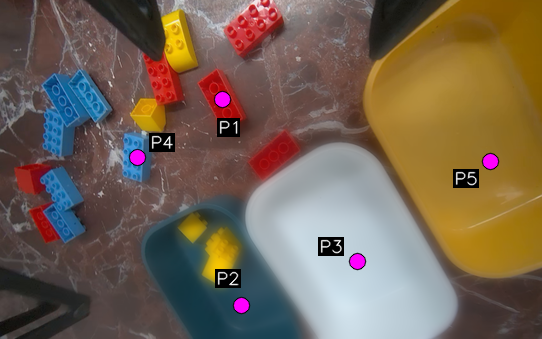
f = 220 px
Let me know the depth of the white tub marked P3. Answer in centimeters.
31.0 cm.
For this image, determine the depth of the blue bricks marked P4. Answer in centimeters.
It's about 31.1 cm away.
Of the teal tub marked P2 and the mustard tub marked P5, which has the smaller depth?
The mustard tub is nearer.
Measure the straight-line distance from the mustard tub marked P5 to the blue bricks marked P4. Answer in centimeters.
Approximately 45.1 cm.
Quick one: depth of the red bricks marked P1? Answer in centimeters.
Approximately 27.8 cm.
